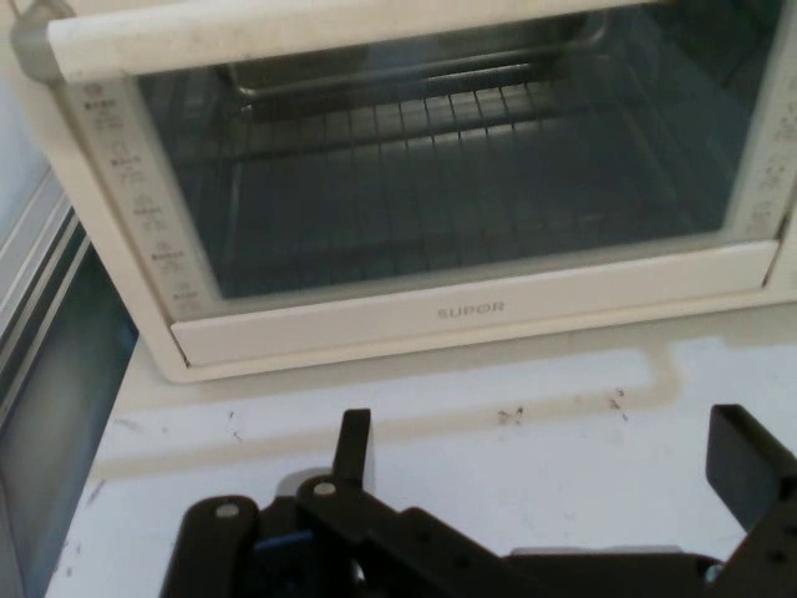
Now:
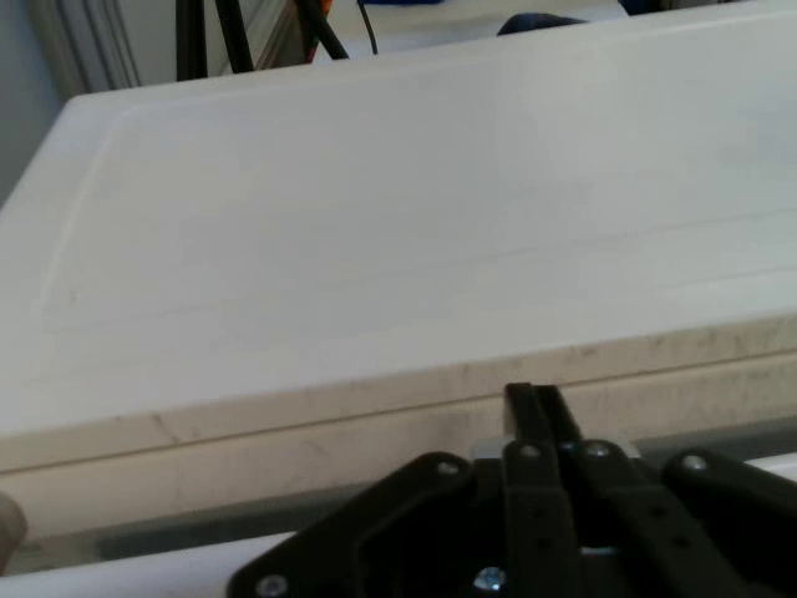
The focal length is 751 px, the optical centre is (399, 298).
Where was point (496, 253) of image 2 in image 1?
out of view
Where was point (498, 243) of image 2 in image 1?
out of view
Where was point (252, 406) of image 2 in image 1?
out of view
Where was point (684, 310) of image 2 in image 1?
out of view
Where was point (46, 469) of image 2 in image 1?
out of view
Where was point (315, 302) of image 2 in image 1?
out of view
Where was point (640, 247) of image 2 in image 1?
out of view
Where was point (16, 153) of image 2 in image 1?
out of view
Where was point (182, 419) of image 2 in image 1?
out of view
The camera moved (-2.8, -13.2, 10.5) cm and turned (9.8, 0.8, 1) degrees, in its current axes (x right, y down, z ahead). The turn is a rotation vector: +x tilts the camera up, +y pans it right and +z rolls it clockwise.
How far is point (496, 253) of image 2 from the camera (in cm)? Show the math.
Match in image 1: out of view, so can't triangulate
Depth: about 28.1 cm
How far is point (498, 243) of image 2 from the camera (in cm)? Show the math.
Match in image 1: out of view, so can't triangulate
Depth: about 28.7 cm
